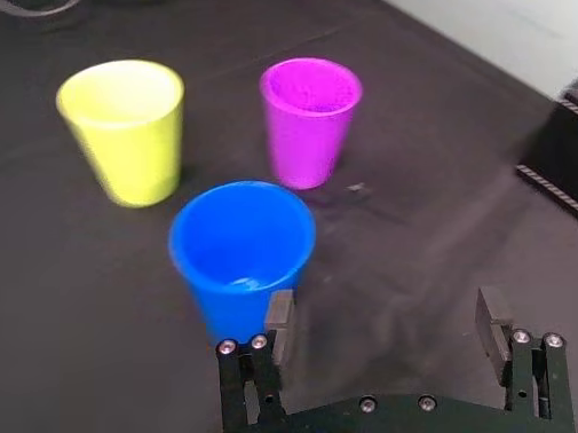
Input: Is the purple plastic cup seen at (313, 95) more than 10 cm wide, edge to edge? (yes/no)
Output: No
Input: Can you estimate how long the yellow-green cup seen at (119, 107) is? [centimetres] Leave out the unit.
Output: 9.6
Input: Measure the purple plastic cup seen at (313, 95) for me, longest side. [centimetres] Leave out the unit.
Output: 9.1
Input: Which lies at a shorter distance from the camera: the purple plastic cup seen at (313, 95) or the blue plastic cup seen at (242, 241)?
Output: blue plastic cup
